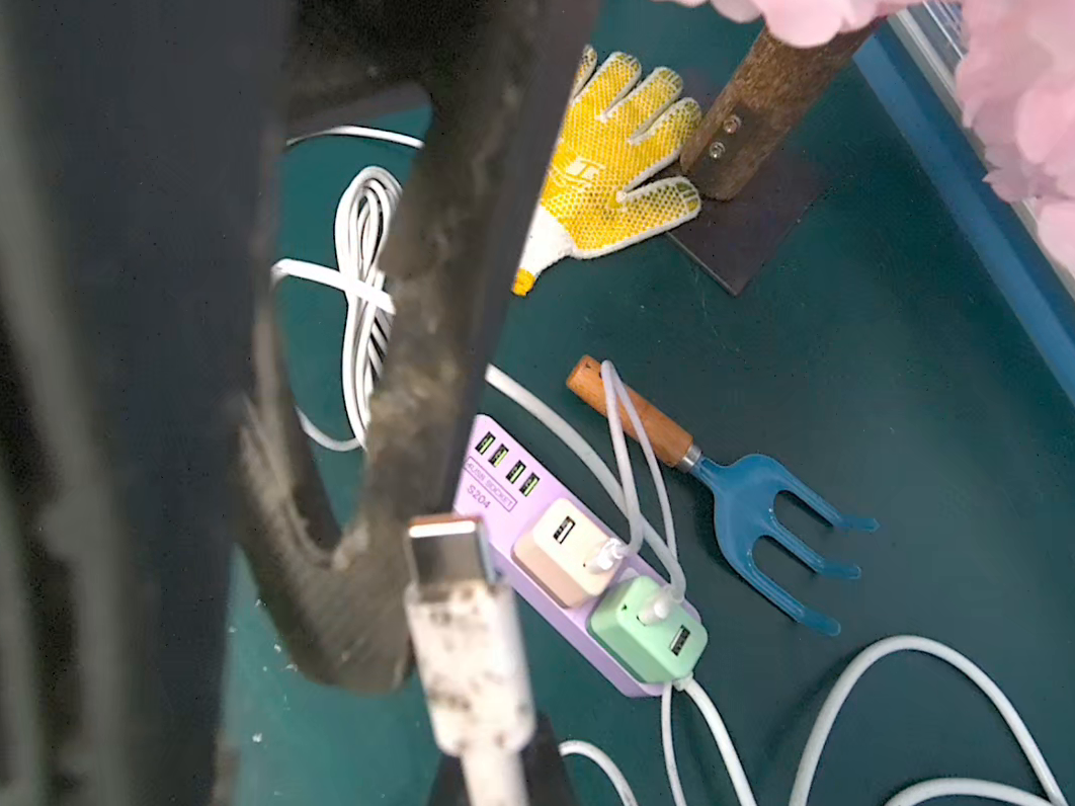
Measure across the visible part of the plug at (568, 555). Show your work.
True size ≈ 4.3 cm
Edge pixels: (541, 588), (597, 522)
Size in pixels = √((597 - 541)² + (588 - 522)²) = 87 px
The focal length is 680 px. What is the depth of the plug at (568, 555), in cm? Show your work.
Distance from the camera = focal length × true size / size in pixels = 680 × 4.3 / 87 = 33.6 cm
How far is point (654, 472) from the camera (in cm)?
41.2
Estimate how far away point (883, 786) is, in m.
0.37
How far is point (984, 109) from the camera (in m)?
0.14
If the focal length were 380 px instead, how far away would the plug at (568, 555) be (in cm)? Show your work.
Distance from the camera = focal length × true size / size in pixels = 380 × 4.3 / 87 = 18.8 cm
